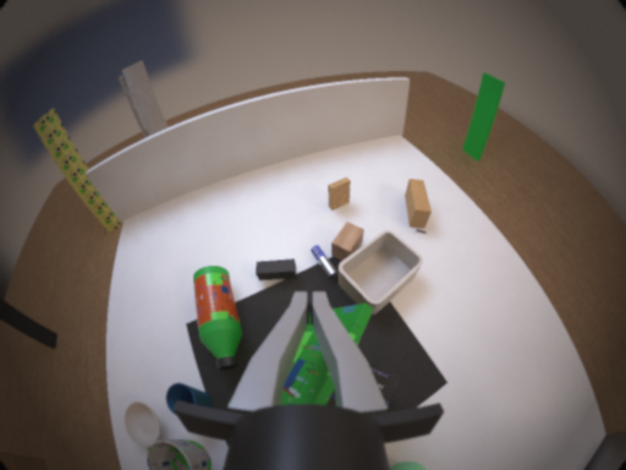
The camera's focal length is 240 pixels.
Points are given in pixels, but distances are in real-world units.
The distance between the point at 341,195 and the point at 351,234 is 11 centimetres.
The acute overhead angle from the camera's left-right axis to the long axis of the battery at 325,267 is 61°.
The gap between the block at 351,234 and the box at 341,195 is 7 centimetres.
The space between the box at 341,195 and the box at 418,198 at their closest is 13 centimetres.
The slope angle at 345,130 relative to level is 90°.
